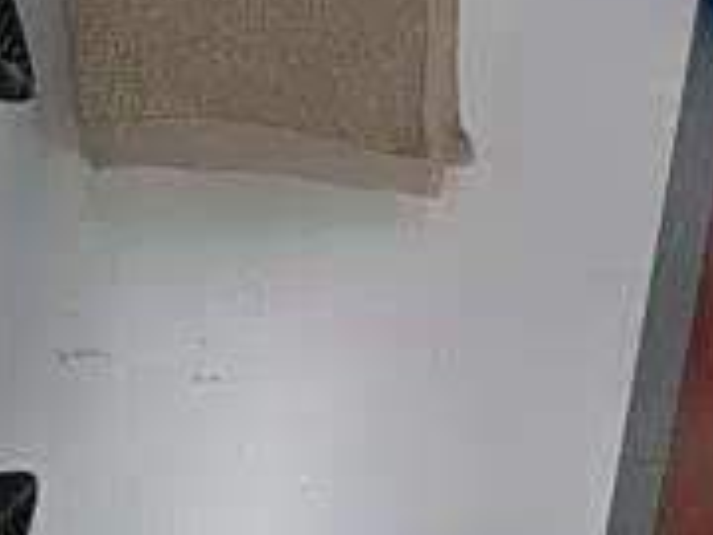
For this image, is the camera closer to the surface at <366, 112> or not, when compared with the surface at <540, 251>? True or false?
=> true
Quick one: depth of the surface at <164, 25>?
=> 26.5 cm
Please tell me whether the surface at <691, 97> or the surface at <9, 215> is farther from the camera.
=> the surface at <691, 97>
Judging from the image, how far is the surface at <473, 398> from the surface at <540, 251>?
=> 8.0 cm
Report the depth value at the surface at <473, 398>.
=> 39.7 cm
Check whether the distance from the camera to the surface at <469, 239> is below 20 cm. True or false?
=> false
